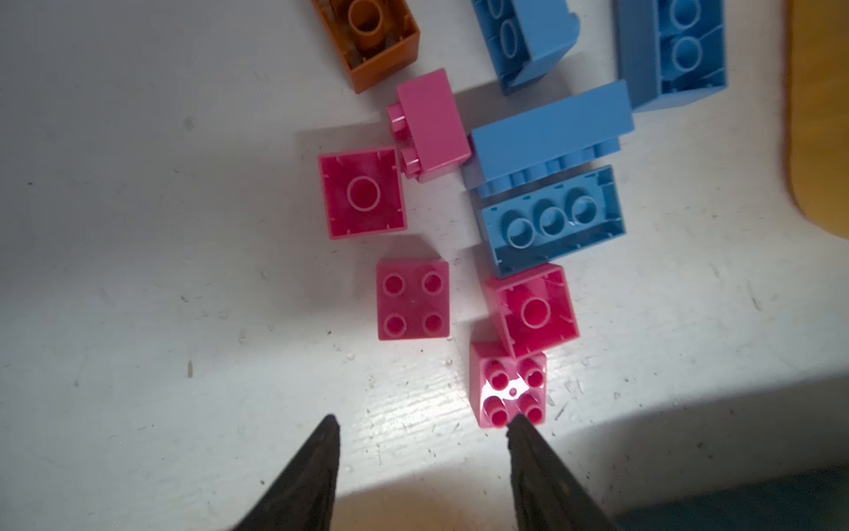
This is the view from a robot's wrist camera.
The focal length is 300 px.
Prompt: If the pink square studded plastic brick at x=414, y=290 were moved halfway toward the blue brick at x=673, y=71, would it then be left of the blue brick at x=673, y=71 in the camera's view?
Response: yes

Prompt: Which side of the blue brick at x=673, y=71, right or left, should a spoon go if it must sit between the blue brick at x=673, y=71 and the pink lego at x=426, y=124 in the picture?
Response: left

